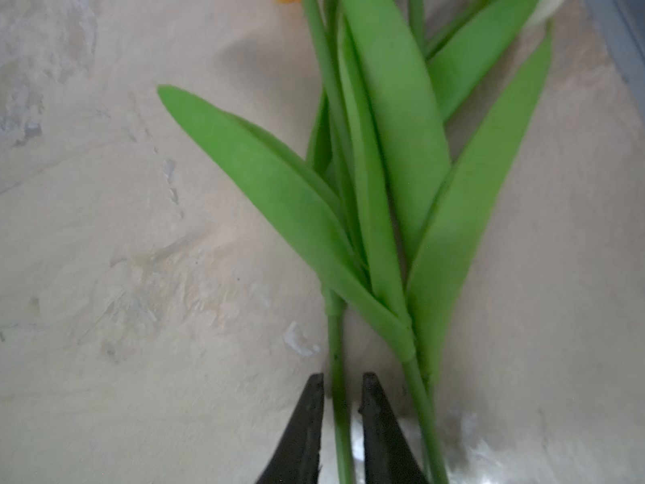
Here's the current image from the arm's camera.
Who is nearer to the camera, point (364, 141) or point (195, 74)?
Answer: point (364, 141)
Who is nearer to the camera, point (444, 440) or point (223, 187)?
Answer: point (444, 440)
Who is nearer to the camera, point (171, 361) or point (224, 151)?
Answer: point (224, 151)
